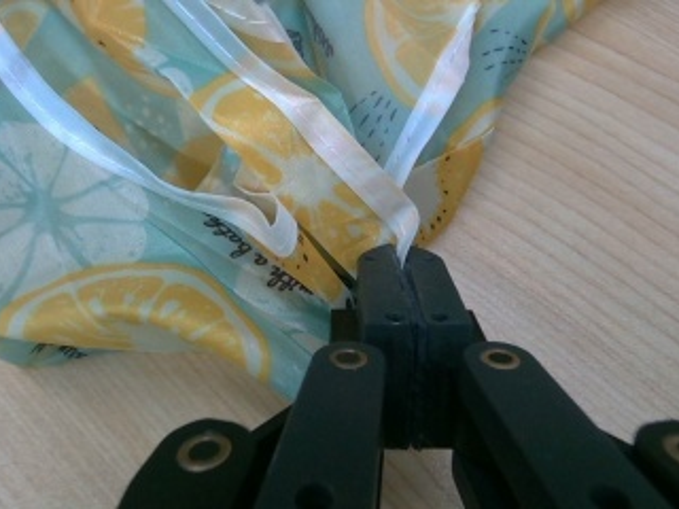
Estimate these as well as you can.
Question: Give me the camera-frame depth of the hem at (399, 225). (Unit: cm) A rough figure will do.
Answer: 10

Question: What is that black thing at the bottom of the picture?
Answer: A robotic gripper

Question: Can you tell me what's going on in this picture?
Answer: A black robotic gripper is pinching a crumpled, citrus-patterned piece of thin material with white trim on a light wood-grain surface.

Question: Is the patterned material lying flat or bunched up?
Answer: It is bunched up and wrinkled.

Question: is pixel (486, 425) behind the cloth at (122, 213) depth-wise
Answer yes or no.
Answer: no

